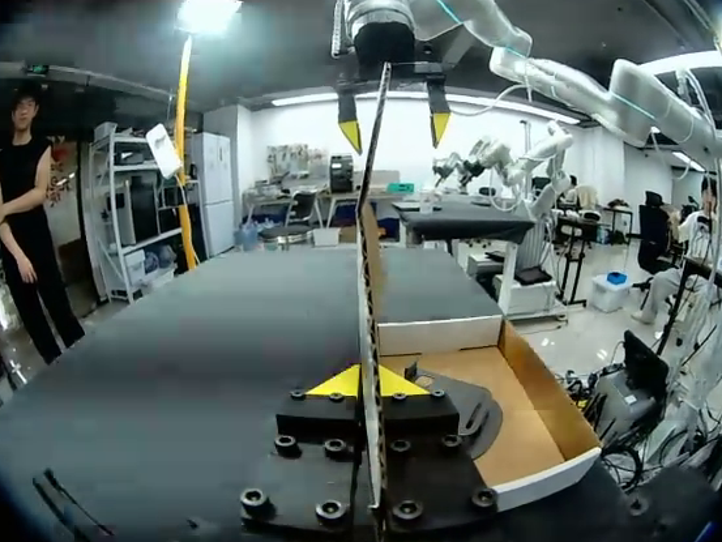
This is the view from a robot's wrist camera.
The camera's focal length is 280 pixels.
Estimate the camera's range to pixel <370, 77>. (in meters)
0.27 metres.

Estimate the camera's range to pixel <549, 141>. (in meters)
1.08 metres.

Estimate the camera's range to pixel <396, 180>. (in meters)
4.73 metres.

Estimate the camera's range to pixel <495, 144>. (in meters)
1.25 metres.

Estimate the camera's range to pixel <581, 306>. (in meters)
1.81 metres.

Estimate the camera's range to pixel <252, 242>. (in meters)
3.65 metres.

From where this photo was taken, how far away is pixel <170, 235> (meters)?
2.87 metres.

